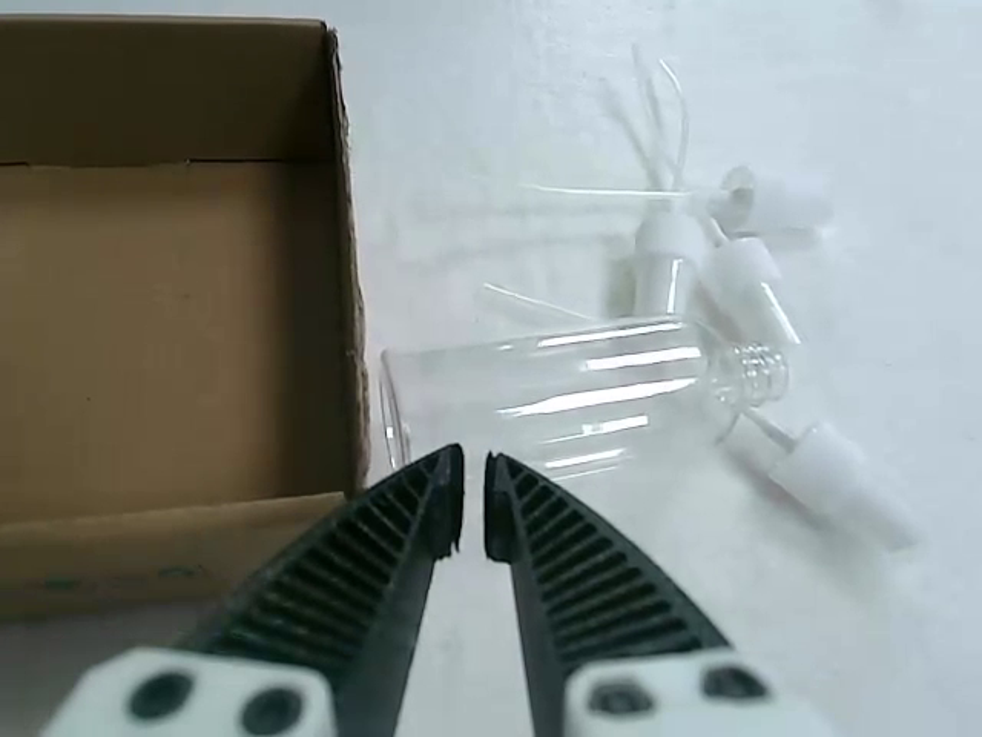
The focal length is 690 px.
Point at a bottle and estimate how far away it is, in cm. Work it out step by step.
Pixel: (591, 399)
Edges: (385, 426), (787, 378)
Size in pixels = sqrt((787 - 385)**2 + (426 - 378)**2) = 405 px
True size ~ 13.0 cm
Depth = focal length * true size / size in pixels = 690 * 13.0 / 405 = 22.1 cm
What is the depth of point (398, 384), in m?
0.207
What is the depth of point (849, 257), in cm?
26.5
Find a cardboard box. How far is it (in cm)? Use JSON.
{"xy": [181, 383], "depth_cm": 19.9}
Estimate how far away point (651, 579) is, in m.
0.096
